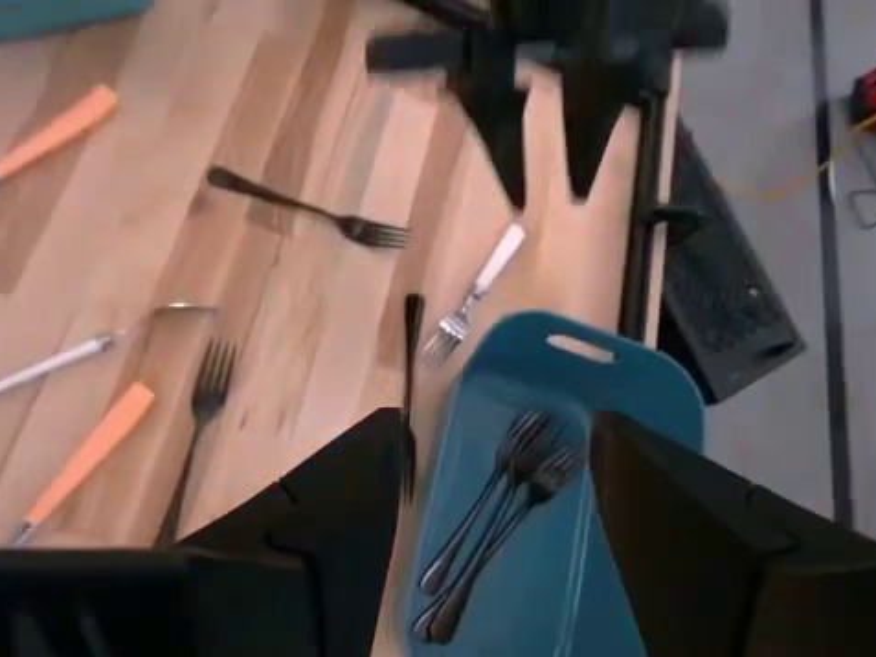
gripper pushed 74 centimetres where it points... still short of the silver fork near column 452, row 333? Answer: Nope
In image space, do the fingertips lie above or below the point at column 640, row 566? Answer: Above
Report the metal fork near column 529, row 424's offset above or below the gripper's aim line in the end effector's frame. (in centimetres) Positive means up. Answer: -19.9
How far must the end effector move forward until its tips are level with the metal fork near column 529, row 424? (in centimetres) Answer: 36.0
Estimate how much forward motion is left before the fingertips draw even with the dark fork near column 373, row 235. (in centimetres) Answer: 42.1
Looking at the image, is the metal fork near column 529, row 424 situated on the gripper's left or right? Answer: right
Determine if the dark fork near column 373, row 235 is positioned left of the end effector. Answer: Yep
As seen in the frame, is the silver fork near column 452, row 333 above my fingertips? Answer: Yep
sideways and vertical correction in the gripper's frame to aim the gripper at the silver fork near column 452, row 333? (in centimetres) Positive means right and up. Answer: (-0.3, -12.6)
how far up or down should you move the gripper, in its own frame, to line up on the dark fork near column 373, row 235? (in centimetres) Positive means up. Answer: -4.7
